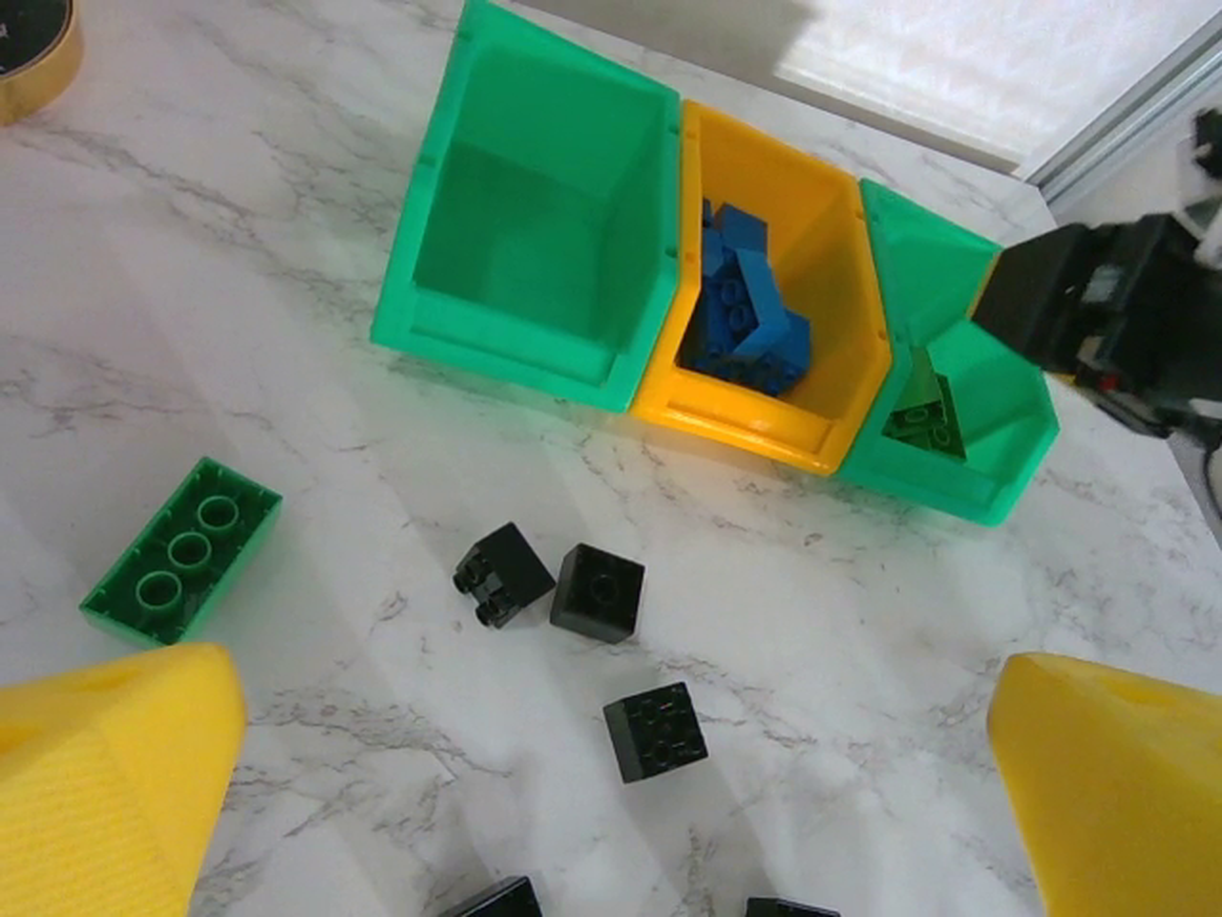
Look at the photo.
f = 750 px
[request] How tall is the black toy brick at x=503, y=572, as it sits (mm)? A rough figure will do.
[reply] 32 millimetres
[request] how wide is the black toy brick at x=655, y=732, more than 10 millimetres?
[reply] yes
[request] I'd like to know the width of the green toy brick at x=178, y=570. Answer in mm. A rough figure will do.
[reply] 35 millimetres
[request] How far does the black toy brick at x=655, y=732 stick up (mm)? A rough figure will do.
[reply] 24 millimetres
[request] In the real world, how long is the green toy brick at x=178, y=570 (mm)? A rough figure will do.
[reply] 65 millimetres
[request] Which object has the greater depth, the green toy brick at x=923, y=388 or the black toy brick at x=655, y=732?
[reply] the green toy brick
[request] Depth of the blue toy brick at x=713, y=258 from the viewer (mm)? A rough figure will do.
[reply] 420 millimetres
